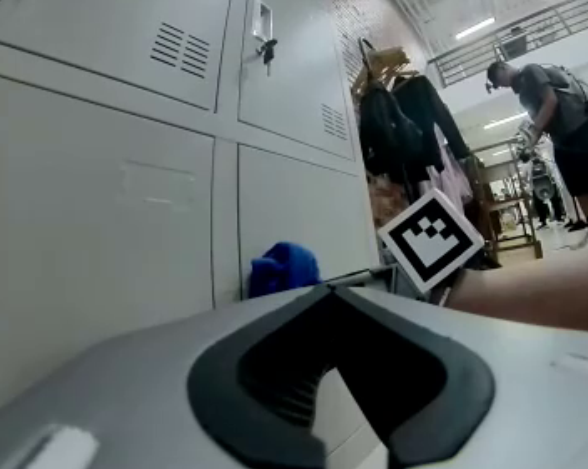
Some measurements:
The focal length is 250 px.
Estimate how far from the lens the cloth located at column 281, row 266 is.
I'd estimate 261 mm.

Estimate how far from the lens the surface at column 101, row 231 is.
I'd estimate 184 mm.

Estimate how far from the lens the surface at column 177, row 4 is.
I'd estimate 225 mm.

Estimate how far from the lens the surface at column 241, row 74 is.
I'd estimate 293 mm.

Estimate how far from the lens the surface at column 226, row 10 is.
I'd estimate 278 mm.

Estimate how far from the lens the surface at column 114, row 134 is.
I'd estimate 191 mm.

